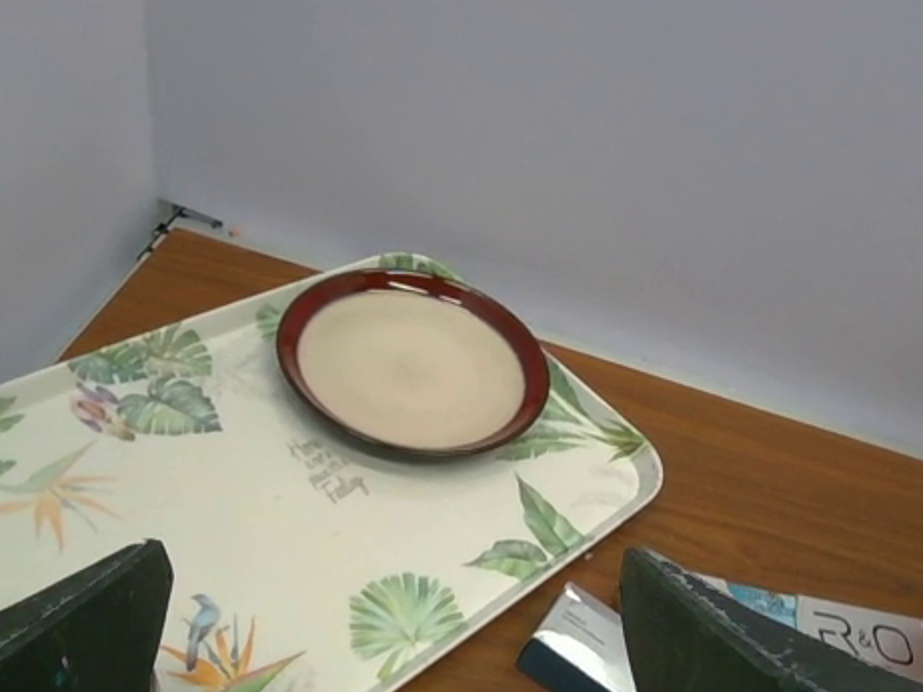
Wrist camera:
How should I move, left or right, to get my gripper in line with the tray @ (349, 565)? Left.
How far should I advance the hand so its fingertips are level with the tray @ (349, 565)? Roughly 178 mm.
